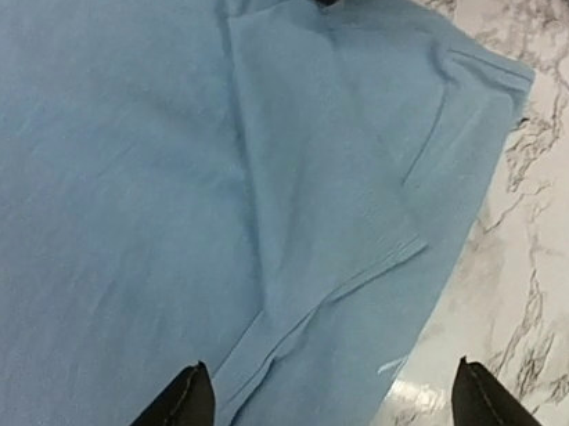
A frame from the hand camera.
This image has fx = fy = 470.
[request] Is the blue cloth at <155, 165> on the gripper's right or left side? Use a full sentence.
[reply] With respect to the fingers, the blue cloth at <155, 165> is located on the left.
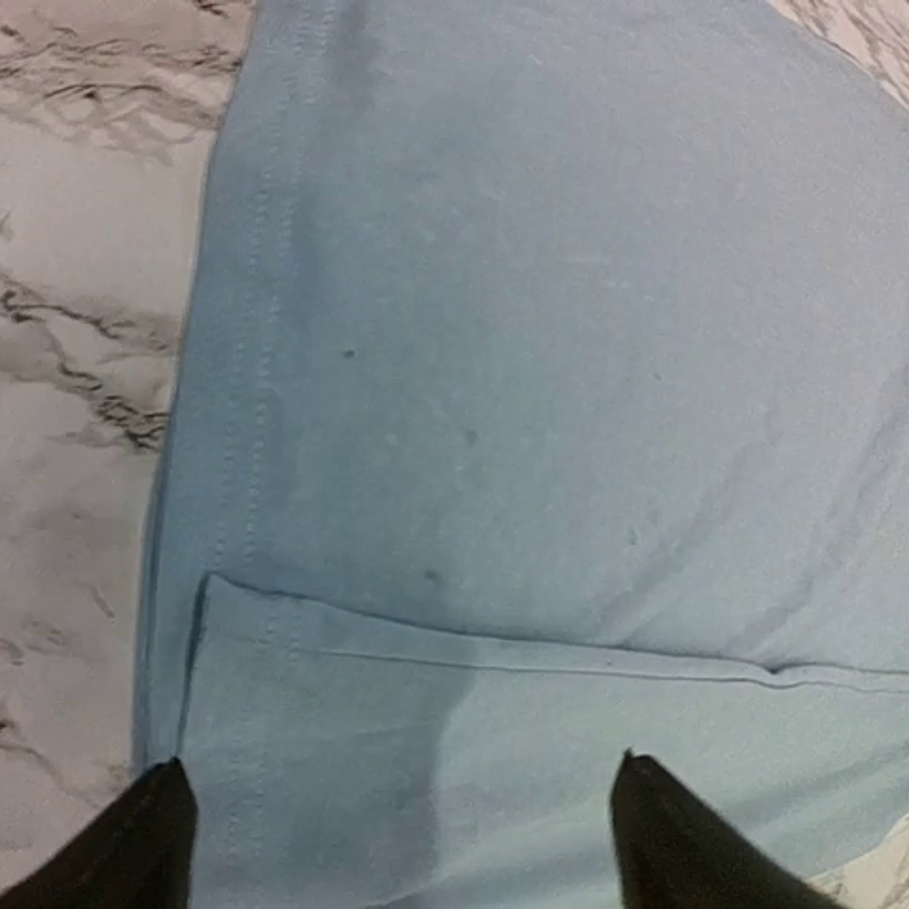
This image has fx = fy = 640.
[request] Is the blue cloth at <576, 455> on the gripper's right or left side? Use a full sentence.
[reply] With respect to the fingers, the blue cloth at <576, 455> is located on the right.
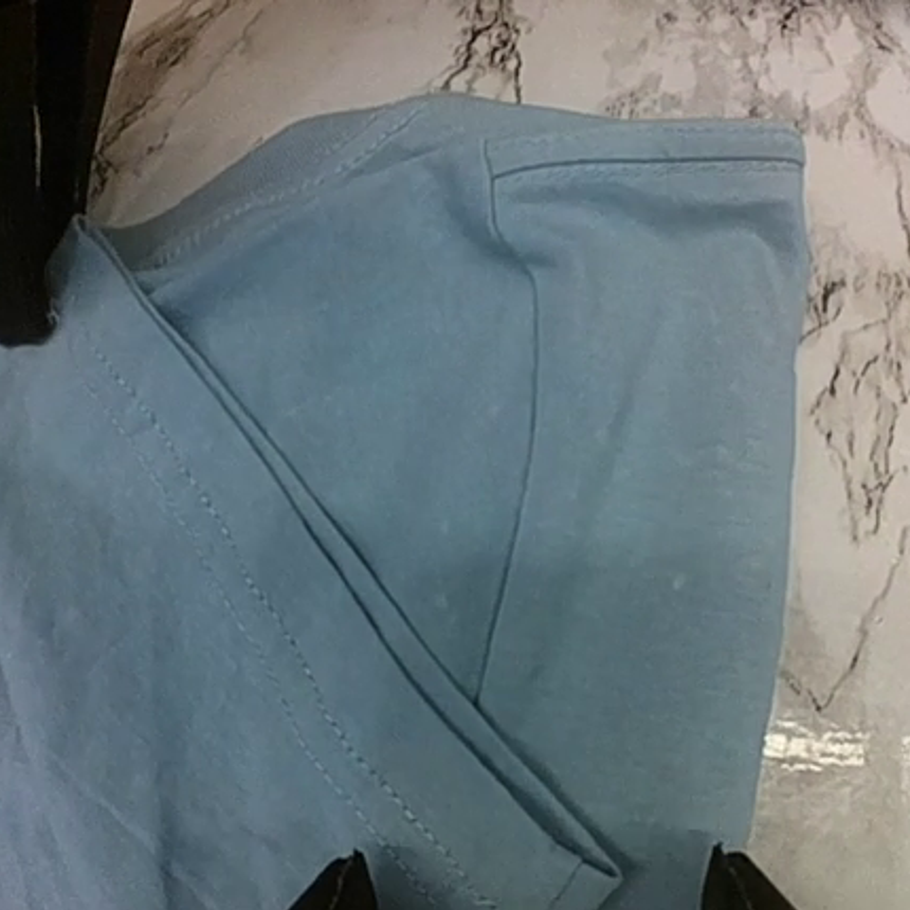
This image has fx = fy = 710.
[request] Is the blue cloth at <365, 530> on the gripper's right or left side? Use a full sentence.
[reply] With respect to the fingers, the blue cloth at <365, 530> is located on the left.
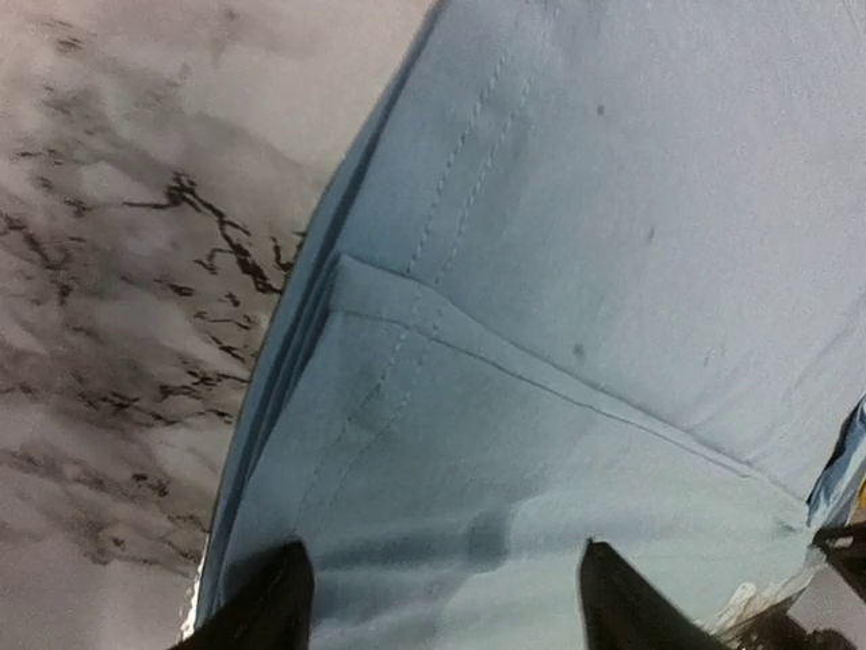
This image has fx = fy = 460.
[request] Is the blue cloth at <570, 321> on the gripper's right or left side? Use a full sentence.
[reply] With respect to the fingers, the blue cloth at <570, 321> is located on the right.
